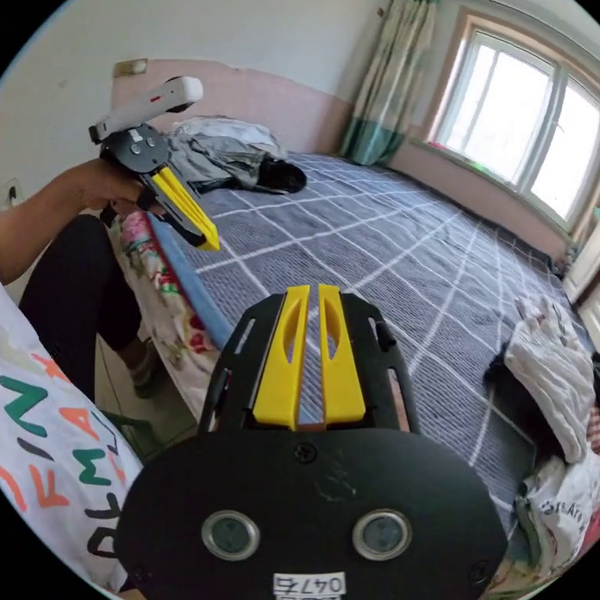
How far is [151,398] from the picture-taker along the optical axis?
1.983 ft

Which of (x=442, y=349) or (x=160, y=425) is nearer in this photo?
(x=442, y=349)

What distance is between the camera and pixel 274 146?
3.175ft

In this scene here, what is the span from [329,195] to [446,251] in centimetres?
51.6

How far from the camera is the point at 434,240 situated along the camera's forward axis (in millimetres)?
731

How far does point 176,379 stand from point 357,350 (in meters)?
0.291

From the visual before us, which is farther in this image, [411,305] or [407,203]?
[407,203]

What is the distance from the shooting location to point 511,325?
0.442m

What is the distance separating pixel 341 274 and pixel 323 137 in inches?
71.41

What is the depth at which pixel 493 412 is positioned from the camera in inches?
10.24

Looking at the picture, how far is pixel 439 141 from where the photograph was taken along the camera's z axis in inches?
55.81

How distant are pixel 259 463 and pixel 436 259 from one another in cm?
75.9

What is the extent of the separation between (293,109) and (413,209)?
4.012 ft

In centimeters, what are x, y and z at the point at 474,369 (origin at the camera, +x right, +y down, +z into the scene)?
(34.6, 14.6, 32.5)

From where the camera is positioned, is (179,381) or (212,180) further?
(212,180)

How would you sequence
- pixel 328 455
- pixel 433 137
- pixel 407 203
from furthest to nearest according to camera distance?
pixel 433 137 > pixel 407 203 > pixel 328 455

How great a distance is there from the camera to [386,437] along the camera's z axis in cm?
4.7

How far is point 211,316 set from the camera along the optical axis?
0.310 meters

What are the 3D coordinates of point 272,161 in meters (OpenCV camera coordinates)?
(-0.117, -0.534, 0.727)

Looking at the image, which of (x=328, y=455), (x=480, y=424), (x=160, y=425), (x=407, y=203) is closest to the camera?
(x=328, y=455)

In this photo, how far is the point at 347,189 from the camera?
0.905 meters

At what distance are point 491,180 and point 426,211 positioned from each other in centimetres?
95.4

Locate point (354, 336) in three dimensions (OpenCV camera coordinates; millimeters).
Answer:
(22, 15, 84)
